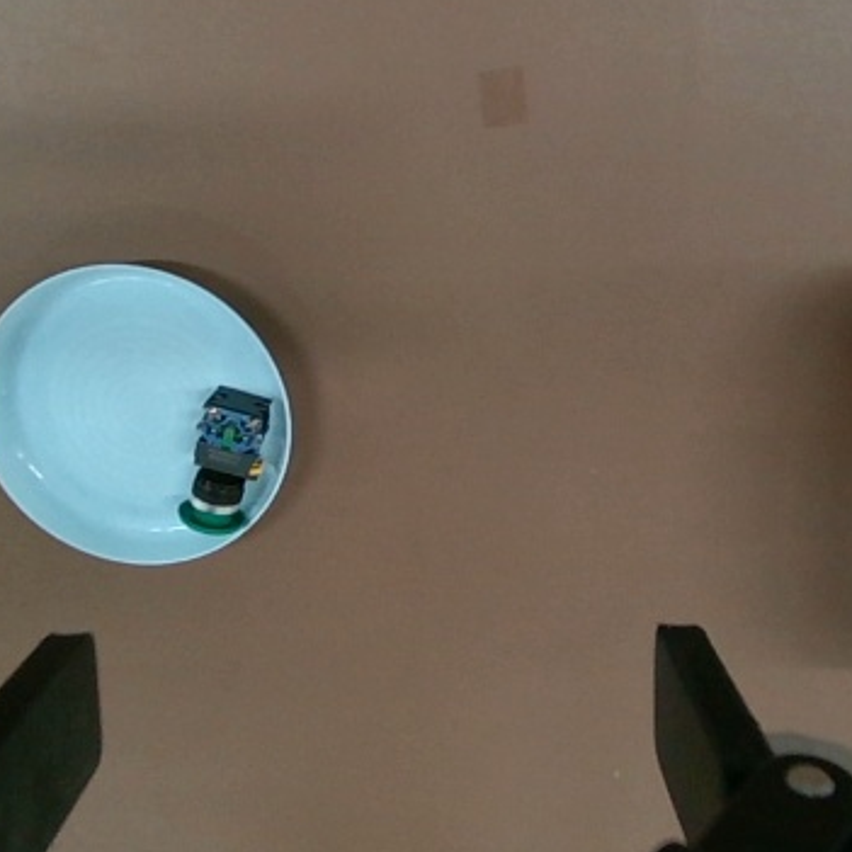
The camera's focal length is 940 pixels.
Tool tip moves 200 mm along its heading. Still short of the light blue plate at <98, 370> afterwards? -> Yes.
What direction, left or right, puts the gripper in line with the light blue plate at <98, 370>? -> left
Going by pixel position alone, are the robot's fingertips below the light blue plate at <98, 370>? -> Yes.
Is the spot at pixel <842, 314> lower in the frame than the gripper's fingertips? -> No.
